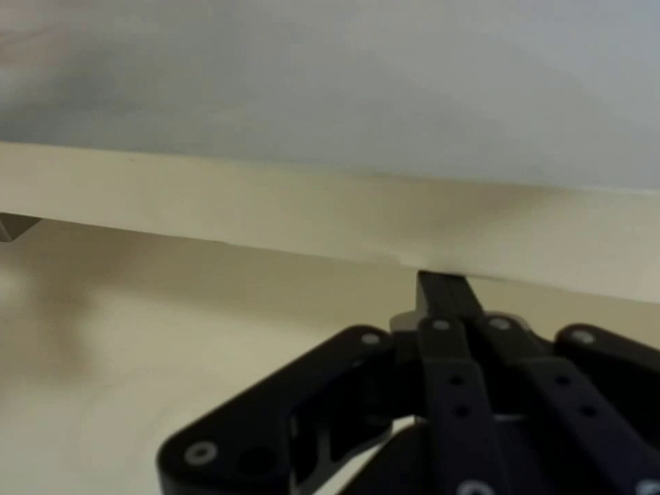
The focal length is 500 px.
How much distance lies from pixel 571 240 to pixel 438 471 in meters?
0.092

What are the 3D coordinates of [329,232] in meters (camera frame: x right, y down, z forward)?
(0.000, -0.005, 0.164)

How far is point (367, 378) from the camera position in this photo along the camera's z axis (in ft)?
0.380

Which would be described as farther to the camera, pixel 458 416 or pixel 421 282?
pixel 421 282

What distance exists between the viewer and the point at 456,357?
0.111 metres

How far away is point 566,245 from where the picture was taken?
0.142 m

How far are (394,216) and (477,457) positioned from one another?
0.291ft

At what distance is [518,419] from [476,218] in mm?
65

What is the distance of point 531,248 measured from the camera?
5.74 inches

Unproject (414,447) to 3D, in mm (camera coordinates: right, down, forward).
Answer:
(15, 35, 87)

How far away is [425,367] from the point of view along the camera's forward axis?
0.102 metres

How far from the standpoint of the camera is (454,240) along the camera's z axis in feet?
0.499

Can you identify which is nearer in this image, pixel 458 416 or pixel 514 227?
pixel 458 416

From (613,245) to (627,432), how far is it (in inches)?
2.85

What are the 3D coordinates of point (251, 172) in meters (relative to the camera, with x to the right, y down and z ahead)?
(-0.025, -0.024, 0.160)

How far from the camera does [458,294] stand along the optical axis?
0.482 feet

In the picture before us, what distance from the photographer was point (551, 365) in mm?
101

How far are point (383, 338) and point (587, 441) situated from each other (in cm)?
5.2

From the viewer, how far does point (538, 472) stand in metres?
0.082

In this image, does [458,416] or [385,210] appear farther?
[385,210]

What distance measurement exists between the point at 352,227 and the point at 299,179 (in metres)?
0.023
